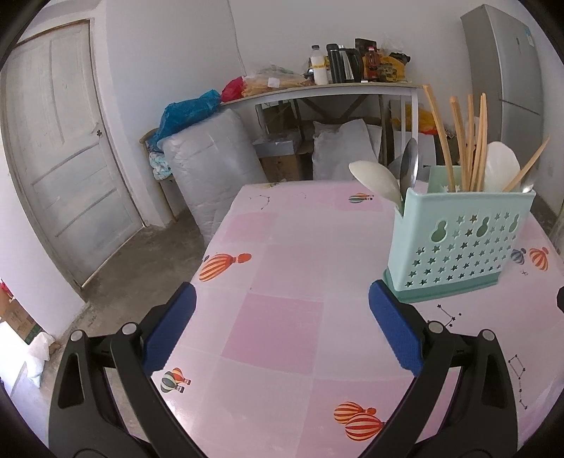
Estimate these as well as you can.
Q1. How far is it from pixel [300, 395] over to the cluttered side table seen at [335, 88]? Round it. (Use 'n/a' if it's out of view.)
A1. 107 cm

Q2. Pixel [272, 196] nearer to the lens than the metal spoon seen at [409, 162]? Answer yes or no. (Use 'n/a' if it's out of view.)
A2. no

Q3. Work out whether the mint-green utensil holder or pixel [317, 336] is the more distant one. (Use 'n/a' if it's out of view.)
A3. pixel [317, 336]

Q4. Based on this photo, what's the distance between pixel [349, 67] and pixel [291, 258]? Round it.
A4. 106 cm

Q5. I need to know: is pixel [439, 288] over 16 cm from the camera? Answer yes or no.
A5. yes

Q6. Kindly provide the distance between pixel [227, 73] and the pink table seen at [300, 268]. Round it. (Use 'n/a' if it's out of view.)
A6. 236 cm

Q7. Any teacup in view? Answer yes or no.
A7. no

